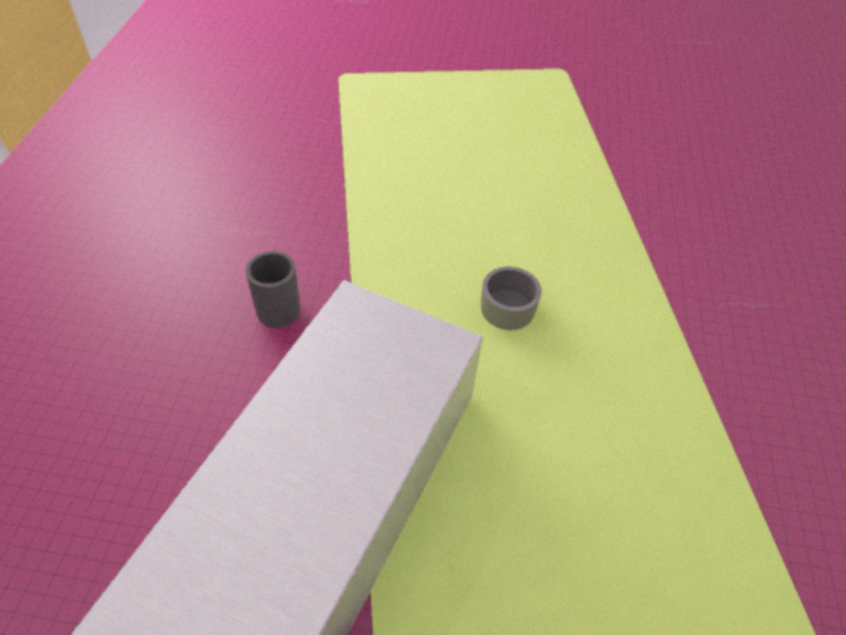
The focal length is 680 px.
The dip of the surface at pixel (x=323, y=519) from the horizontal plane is 0°.
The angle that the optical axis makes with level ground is 51°.
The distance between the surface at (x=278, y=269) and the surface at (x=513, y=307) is 6 inches.
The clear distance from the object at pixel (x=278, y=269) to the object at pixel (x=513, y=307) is 5 inches.
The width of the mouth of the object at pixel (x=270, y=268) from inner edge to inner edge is 1 inch.
